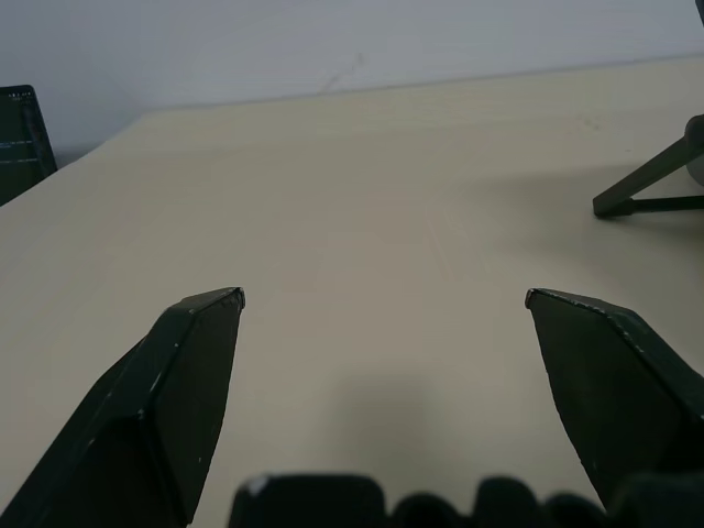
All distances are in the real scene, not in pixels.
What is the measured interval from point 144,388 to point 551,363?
0.263 ft

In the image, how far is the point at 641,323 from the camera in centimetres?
7.2

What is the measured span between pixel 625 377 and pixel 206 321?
0.072 meters

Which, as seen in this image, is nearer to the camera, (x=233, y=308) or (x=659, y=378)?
(x=659, y=378)

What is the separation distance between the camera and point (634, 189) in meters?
0.240

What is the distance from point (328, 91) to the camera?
591 mm

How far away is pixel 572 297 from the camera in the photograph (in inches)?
3.50

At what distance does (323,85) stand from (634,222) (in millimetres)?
446

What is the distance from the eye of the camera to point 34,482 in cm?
5.5

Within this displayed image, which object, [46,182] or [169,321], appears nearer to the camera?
[169,321]

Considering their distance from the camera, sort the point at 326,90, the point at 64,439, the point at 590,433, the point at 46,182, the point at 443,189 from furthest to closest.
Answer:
the point at 326,90
the point at 46,182
the point at 443,189
the point at 590,433
the point at 64,439

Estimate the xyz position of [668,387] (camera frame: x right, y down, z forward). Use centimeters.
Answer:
(4.5, 1.8, 6.2)

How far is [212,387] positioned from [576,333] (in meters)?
0.070

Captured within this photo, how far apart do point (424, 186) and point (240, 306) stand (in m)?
0.246

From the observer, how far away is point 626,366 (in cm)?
6.9

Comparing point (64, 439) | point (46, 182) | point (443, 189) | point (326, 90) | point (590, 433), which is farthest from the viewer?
point (326, 90)

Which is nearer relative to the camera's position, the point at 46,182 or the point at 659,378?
the point at 659,378

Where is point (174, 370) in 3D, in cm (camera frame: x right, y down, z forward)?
(-2.7, 1.6, 6.5)

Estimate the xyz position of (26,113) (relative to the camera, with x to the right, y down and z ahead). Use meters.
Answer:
(-0.403, -0.190, 0.534)

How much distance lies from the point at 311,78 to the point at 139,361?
23.05 inches

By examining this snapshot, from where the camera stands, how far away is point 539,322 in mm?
100

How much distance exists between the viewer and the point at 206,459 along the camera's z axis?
0.077 m

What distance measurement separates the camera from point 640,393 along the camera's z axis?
6.6 cm
